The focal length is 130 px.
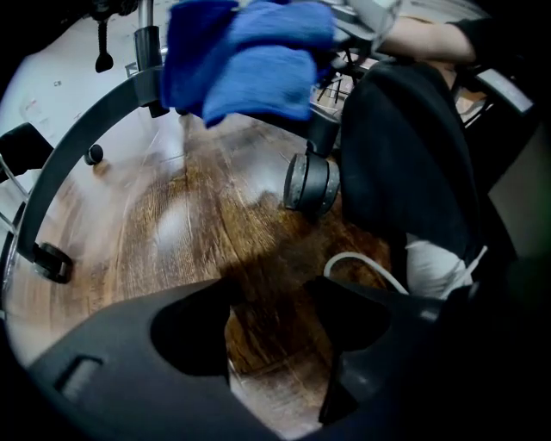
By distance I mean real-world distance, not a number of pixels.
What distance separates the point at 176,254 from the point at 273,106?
0.147 metres

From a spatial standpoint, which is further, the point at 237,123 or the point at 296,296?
the point at 237,123

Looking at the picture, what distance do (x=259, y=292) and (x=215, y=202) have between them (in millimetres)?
111

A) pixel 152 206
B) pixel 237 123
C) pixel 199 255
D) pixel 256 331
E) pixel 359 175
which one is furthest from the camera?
pixel 237 123

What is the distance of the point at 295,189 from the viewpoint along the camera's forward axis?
0.117m

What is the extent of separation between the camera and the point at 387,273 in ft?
0.380

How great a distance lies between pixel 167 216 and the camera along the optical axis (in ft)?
0.428

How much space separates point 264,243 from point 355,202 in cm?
13.1

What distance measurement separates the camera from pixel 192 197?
15.0 cm

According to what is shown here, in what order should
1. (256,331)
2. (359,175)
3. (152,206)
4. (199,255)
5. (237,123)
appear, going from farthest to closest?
1. (237,123)
2. (359,175)
3. (152,206)
4. (199,255)
5. (256,331)

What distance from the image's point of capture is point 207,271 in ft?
0.349

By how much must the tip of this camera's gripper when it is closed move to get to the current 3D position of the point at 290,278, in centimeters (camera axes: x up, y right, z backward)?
(-0.4, 0.8, -0.3)

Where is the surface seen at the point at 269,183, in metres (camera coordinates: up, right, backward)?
(0.046, -0.006, -0.178)

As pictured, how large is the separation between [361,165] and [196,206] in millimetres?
227

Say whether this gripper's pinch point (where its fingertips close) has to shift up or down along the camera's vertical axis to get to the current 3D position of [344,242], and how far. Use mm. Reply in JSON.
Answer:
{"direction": "up", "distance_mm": 23}

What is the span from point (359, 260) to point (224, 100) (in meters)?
0.184

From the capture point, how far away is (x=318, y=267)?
12.1cm

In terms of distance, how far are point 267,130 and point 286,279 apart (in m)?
0.325

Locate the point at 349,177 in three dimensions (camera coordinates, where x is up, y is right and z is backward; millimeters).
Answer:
(61, 116, -176)

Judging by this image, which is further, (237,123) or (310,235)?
(237,123)

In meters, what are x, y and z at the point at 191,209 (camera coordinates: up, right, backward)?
(0.009, -0.098, -0.140)

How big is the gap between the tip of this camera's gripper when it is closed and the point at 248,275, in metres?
0.031

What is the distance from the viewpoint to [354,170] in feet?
0.560

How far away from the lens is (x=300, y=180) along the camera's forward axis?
0.114 meters

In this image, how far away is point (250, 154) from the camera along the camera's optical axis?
216 mm

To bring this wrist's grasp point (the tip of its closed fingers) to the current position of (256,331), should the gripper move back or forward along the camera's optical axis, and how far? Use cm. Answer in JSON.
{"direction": "back", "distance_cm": 2.5}
